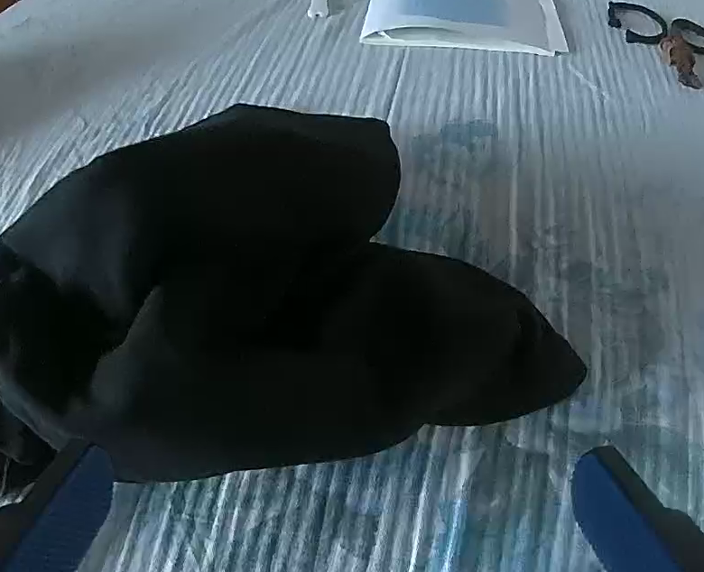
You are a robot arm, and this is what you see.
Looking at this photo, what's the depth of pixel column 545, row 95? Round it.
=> 39 cm
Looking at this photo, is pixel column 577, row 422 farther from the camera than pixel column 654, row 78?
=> No
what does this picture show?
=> a bunched-up piece of black fabric lies on a pale, striped cloth surface, with two blue gripper fingers at the bottom corners.
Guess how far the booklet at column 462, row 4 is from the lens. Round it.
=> 45 cm
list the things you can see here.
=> a black cloth, a white and blue booklet or folded paper, a small white object, dark curved loops with a brown piece, a striped cover and two blue gripper pads.
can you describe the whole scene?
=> a crumpled black cloth takes up much of the view, lying on a whitish ribbed cover with faded blue and grey patches. behind it are a folded white and blue paper or booklet, a small white item cut off by the top edge, and some dark curved loops with a brown bit in the top right. the gripper's blue pads poke in from the lower corners.
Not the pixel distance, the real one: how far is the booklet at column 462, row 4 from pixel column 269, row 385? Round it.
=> 40 cm
